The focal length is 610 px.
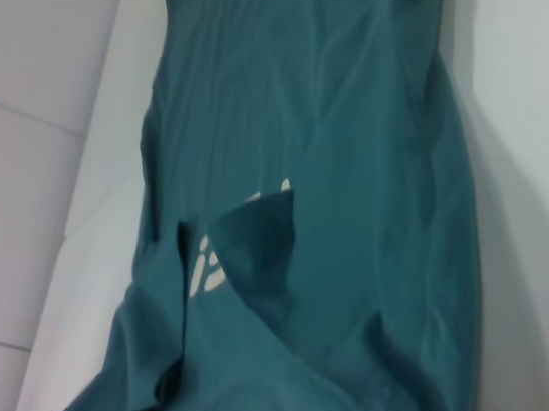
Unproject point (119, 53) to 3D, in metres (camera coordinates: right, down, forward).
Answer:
(-0.280, -0.277, 1.125)

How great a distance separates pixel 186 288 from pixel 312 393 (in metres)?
0.232

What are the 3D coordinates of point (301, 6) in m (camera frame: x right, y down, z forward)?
(0.022, -0.164, 0.503)

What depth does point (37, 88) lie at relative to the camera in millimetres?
1121

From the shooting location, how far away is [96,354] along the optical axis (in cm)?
68.0

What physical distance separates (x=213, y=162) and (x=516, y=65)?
0.322 meters

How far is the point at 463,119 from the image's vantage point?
1.001 feet

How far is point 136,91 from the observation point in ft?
3.029

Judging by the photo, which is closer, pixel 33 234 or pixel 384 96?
pixel 384 96

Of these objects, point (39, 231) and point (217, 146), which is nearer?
point (217, 146)

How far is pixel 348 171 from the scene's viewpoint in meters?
0.356

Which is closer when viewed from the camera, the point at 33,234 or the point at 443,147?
the point at 443,147

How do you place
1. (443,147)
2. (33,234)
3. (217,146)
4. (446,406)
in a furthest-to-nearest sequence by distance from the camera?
(33,234) > (217,146) > (443,147) > (446,406)

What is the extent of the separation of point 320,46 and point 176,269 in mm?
230

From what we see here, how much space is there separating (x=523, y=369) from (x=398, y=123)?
0.146 meters

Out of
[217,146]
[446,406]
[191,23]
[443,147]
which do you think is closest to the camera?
[446,406]

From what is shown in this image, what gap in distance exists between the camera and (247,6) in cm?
61.6

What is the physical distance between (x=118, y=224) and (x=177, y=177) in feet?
0.611

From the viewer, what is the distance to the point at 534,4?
0.287 meters

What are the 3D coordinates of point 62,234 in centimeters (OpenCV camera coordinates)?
(-36.3, 4.9, 106.9)

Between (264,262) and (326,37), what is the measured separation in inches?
6.83

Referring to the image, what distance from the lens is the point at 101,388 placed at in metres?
0.549

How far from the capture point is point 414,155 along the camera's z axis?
0.316 metres
